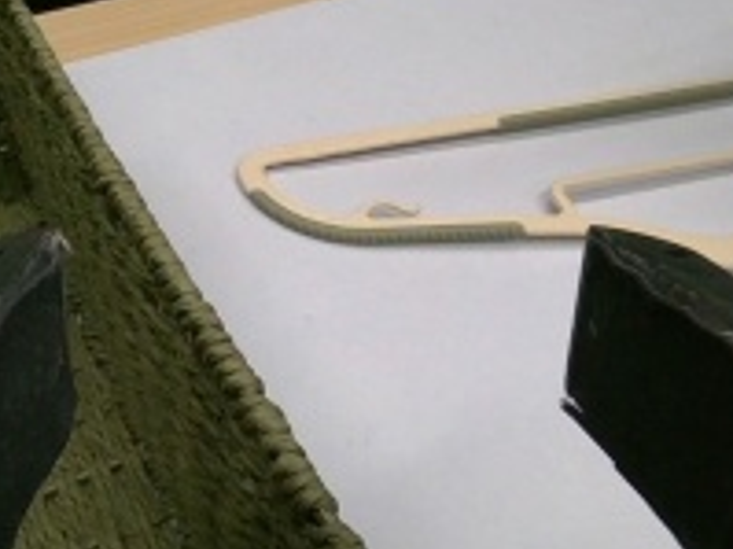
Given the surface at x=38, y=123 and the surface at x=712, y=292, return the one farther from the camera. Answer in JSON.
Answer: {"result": "surface at x=38, y=123"}
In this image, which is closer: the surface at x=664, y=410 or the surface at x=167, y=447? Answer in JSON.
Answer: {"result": "surface at x=664, y=410"}
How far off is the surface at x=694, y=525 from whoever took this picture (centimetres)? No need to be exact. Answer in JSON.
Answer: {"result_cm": 9}
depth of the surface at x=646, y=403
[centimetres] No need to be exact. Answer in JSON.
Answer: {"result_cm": 9}
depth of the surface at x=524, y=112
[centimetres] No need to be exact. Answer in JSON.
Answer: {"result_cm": 43}
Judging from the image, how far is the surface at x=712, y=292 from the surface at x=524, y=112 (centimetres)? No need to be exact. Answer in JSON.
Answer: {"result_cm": 35}
